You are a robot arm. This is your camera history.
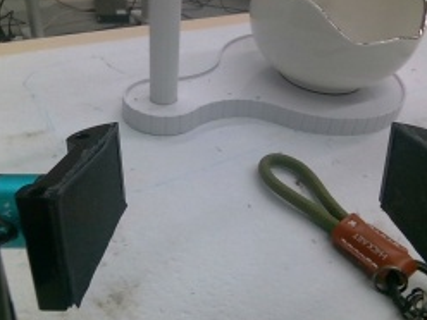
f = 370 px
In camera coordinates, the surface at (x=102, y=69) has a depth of 32.1 centimeters.
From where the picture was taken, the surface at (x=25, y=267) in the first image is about 17.1 centimeters away.
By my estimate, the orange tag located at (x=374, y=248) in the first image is 18.5 centimeters from the camera.
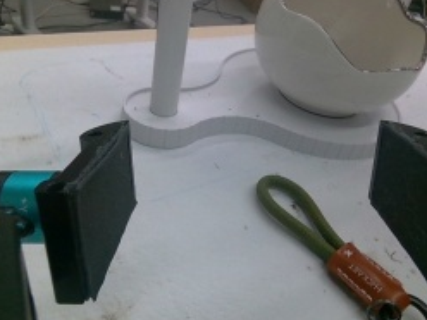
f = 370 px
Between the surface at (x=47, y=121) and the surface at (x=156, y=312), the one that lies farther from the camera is the surface at (x=47, y=121).
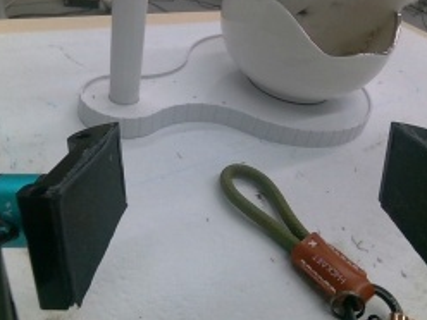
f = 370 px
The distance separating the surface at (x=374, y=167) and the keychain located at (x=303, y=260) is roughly 12.5 centimeters.
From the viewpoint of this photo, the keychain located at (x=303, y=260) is 18.6 centimeters away.
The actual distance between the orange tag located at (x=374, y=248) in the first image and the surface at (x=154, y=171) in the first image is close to 12.9 centimeters.
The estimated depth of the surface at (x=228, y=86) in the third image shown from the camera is 29.3 centimeters.
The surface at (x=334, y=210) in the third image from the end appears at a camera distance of 21.1 centimeters.
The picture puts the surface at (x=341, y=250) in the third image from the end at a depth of 19.5 centimeters.
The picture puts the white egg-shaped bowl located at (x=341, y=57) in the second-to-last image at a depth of 24.4 centimeters.
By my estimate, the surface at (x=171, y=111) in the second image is 26.1 centimeters from the camera.
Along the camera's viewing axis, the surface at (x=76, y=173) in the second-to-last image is 7.7 centimeters out.
